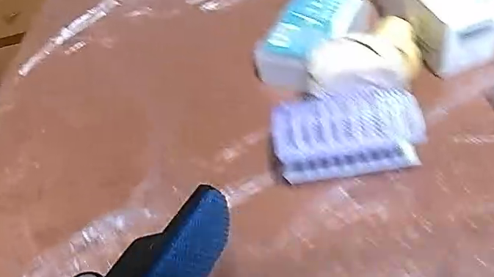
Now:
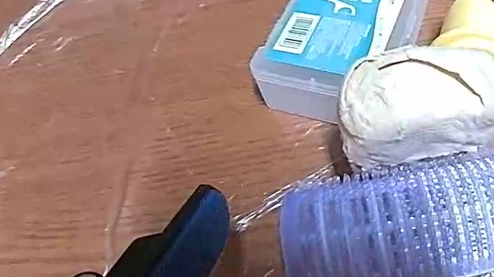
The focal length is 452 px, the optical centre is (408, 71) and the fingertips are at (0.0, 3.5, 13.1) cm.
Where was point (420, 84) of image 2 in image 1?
[351, 51]
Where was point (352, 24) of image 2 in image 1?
[318, 31]
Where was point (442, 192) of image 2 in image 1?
[360, 102]
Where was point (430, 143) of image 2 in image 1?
[356, 82]
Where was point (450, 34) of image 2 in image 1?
[374, 35]
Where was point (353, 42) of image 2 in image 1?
[318, 40]
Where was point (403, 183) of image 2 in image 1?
[339, 99]
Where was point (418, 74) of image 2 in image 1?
[350, 46]
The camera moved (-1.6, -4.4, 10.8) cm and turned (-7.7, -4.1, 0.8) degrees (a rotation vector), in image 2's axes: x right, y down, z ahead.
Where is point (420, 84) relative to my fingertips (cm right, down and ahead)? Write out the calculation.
Same point in image 1: (351, 51)
Lens distortion: small
Corrected for the turn = (351, 51) rotated by (7.7, 4.1, -0.8) degrees = (382, -10)
Disparity in y = -10 - 84 = -94 px
Pixels from centre = -10 - 71 = -81 px
Depth = (focal length * move down - pixels from centre * move ahead) / disparity = (452 * (-4.4) - (-81) * 10.8) / (-94) = (-1988.8 - (-874.8)) / (-94) = -1114 / (-94) = 11.9 cm
Right of the camera = (x - centre x) * depth / focal length = (420 - 408) * 11.9 / 452 = 0.3 cm
Down from the camera = (y - centre y) * depth / focal length = (84 - 71) * 11.9 / 452 = 0.3 cm
From the fingertips = (right, down, depth) - fingertips = (0.3, 0.3, 11.9) - (0.0, 3.5, 13.1) = (0.3, -3.2, -1.2) cm
Between the fingers? no
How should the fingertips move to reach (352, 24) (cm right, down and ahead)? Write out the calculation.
Same point in image 1: (318, 31)
Lens distortion: small
Corrected for the turn = (318, 31) rotated by (7.7, 4.1, -0.8) degrees = (349, -29)
Disparity in y = -29 - 24 = -53 px
Pixels from centre = -29 - 71 = -100 px
Depth = (focal length * move down - pixels from centre * move ahead) / disparity = (452 * (-4.4) - (-100) * 10.8) / (-53) = (-1988.8 - (-1080)) / (-53) = -908.8 / (-53) = 17.1 cm
Right of the camera = (x - centre x) * depth / focal length = (352 - 408) * 17.1 / 452 = -2.1 cm
Down from the camera = (y - centre y) * depth / focal length = (24 - 71) * 17.1 / 452 = -1.8 cm
From the fingertips = (right, down, depth) - fingertips = (-2.1, -1.8, 17.1) - (0.0, 3.5, 13.1) = (-2.1, -5.3, 4.0) cm
Between the fingers? no
